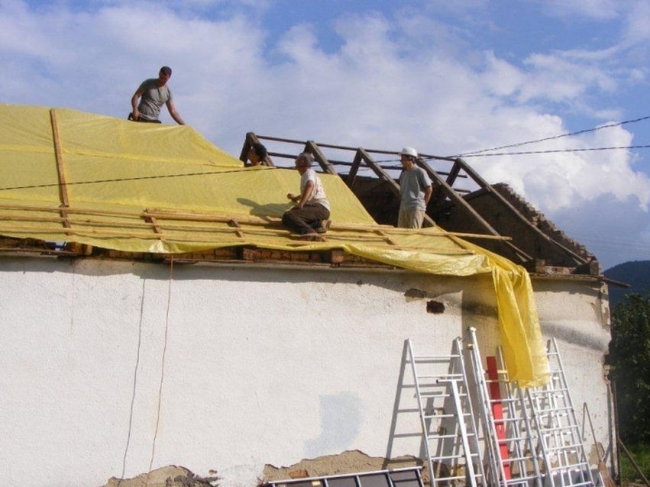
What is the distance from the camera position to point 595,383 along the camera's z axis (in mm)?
8304

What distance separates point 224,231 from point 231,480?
2251 millimetres

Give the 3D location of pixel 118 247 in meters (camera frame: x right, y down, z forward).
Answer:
(-1.67, 0.03, 5.91)

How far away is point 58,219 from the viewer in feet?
20.3

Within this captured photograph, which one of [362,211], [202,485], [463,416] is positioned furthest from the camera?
[362,211]

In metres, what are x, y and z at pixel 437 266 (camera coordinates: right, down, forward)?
(1.12, 0.23, 7.28)

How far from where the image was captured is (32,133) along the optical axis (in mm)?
7973

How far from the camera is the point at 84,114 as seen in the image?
8679 mm

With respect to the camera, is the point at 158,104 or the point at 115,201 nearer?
the point at 115,201

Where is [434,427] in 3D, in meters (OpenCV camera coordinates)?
(1.09, 1.83, 7.27)

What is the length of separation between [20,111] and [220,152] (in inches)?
90.9

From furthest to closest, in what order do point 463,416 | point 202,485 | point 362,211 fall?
point 362,211 > point 463,416 > point 202,485

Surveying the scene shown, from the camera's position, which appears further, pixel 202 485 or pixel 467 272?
pixel 467 272

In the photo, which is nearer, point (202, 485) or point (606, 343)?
point (202, 485)

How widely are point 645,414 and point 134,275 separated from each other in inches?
426

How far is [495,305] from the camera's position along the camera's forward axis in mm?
7796

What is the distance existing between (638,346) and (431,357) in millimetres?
8284

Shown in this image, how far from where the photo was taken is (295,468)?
652 cm

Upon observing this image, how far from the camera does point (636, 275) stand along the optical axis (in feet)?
144

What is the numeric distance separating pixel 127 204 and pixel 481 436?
4.24 metres

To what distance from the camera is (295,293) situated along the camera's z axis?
677 centimetres

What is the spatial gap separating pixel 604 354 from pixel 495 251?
1852mm

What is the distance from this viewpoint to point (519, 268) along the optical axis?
7846mm
